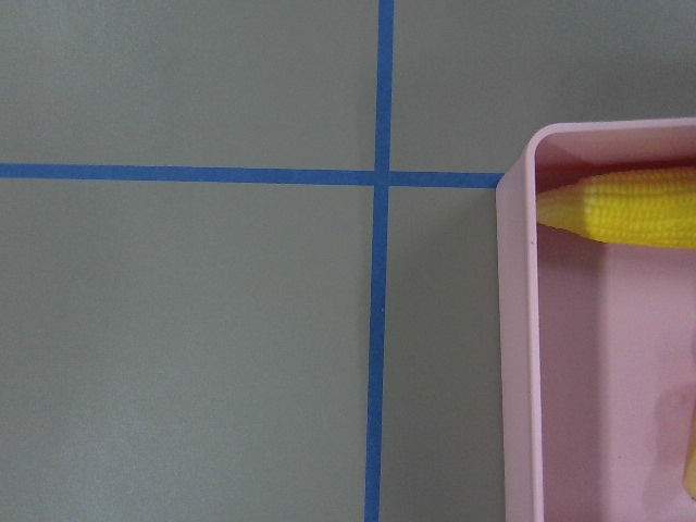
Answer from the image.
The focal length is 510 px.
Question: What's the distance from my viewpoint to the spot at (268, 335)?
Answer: 34.4 centimeters.

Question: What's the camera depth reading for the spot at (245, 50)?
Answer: 34.0 centimeters.

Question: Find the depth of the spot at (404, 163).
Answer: 33.6 centimeters.

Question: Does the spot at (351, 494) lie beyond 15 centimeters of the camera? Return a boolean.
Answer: True

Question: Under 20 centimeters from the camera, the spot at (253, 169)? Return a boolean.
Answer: False

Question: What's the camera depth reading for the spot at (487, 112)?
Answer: 33.2 centimeters.

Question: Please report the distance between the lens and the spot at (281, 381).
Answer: 34.5 centimeters.

